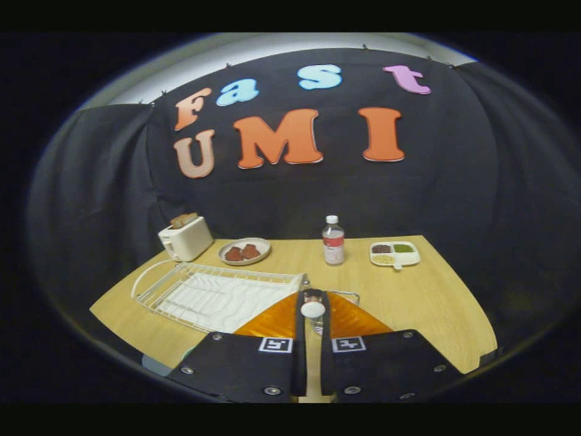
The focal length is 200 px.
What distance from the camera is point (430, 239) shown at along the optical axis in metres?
0.675

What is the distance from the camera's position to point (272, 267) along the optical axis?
1.993 ft

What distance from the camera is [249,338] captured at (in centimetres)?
7.2

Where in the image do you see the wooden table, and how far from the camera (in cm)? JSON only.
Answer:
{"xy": [436, 303], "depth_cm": 32.9}

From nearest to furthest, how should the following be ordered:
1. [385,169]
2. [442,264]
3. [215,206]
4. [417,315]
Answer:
[417,315], [442,264], [385,169], [215,206]

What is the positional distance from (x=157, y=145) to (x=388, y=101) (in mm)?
1136

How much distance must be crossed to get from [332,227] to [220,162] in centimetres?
58.3

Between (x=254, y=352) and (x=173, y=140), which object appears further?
(x=173, y=140)

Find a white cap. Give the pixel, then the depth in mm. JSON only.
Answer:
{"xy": [332, 220], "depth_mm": 524}

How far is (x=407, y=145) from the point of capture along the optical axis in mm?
591

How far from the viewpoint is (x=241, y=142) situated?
738 mm

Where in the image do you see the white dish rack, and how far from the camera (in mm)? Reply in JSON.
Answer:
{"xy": [205, 293], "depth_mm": 495}

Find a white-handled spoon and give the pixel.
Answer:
[313, 309]

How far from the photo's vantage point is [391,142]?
1.974 ft

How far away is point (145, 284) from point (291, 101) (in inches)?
37.27

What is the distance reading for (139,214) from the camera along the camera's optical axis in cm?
90.9

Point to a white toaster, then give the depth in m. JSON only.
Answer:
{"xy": [186, 238], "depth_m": 0.658}

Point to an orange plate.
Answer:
(271, 320)

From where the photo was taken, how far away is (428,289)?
1.246 ft

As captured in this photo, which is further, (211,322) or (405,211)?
(405,211)

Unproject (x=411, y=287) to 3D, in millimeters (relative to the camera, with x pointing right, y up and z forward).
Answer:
(304, -201, 408)

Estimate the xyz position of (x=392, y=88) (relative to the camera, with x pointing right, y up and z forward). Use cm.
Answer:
(36.1, 56.4, 51.2)

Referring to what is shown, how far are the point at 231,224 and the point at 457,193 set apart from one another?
991 mm
